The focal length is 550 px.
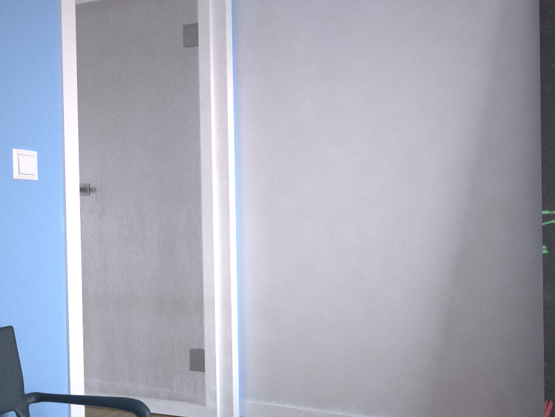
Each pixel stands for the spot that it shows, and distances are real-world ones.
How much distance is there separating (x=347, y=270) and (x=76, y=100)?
1.29 m

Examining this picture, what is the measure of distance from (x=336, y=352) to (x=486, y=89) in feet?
4.06

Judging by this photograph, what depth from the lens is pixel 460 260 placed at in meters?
2.17

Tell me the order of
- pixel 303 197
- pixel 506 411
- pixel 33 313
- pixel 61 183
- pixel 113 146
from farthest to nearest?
pixel 113 146
pixel 303 197
pixel 506 411
pixel 61 183
pixel 33 313

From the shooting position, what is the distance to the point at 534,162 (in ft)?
6.80

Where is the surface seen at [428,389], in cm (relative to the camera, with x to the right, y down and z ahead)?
(61, 74, 222)

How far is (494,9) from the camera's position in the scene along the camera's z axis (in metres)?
2.14

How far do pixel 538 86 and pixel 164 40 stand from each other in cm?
163

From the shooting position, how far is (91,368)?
2.74 m

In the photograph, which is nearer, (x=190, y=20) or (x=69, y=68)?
(x=69, y=68)

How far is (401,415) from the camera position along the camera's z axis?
226 centimetres

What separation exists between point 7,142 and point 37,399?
67 cm

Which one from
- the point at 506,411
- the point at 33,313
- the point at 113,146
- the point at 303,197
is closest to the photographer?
the point at 33,313

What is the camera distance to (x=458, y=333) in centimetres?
217

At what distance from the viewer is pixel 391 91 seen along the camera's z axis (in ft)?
7.53

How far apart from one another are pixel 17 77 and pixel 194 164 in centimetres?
112

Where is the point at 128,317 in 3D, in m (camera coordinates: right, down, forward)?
(-0.73, 0.53, 2.67)

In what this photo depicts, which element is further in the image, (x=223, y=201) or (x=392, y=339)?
(x=223, y=201)

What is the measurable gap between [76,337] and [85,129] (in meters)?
1.43

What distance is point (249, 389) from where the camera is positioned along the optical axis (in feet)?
8.37

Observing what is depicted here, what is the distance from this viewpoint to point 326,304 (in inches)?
94.5

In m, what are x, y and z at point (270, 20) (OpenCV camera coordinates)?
(-0.03, -0.85, 2.52)

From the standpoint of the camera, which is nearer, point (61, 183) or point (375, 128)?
point (61, 183)
